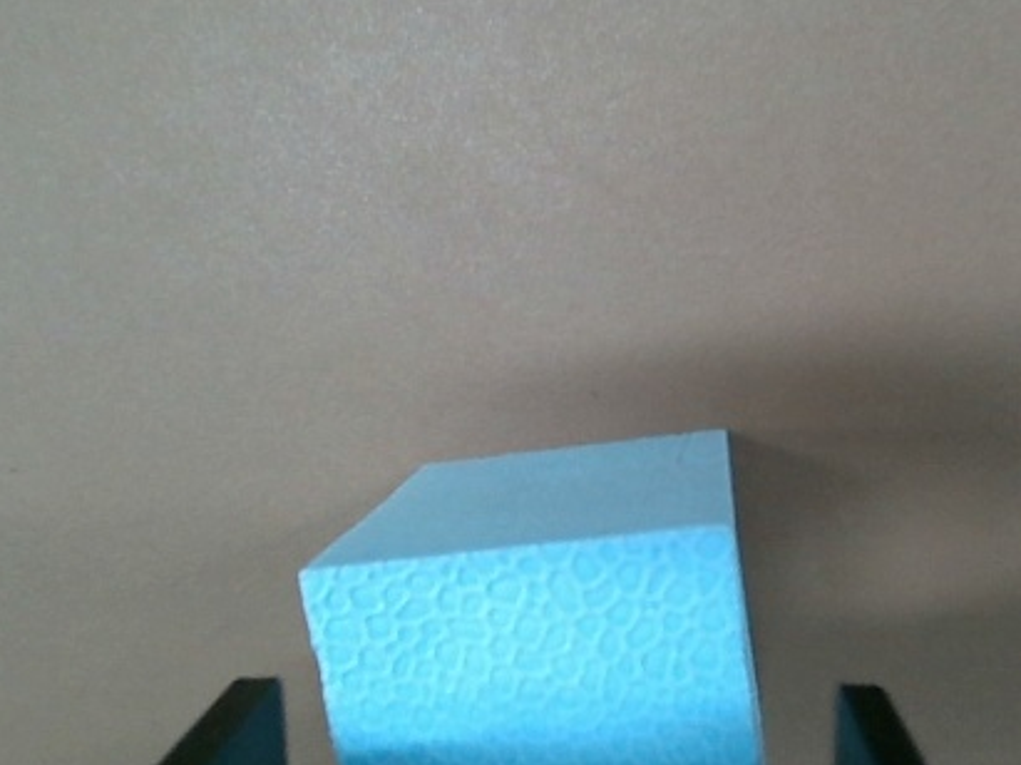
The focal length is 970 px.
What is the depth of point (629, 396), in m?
0.187
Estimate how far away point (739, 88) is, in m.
0.178
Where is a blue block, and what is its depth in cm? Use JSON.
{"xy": [530, 624], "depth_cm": 12.5}
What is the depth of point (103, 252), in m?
0.191
